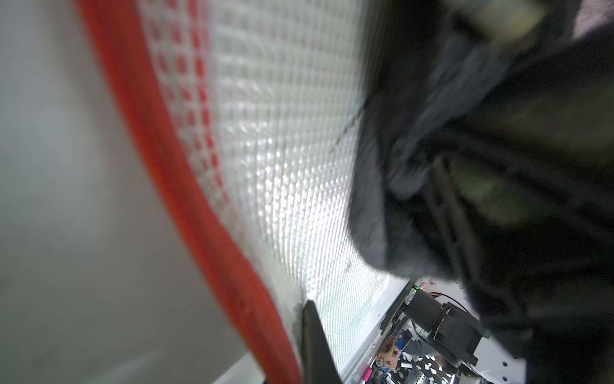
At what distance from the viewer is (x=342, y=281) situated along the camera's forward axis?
14.1 cm

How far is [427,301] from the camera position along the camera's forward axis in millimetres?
455

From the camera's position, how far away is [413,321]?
0.460m

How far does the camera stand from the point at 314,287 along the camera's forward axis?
114 millimetres

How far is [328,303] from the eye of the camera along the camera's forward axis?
14.0 centimetres

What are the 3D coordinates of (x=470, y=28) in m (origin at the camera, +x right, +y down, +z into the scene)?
(0.039, -0.036, 0.051)

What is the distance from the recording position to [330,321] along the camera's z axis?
0.507 feet

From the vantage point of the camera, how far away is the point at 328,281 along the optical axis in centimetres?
12.4

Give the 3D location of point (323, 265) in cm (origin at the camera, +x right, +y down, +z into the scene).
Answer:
(1.0, 3.6, 11.0)

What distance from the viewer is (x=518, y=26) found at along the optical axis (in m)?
0.050

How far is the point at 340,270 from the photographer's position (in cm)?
13.0

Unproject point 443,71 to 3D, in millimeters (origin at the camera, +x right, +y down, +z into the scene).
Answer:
(35, -28, 54)
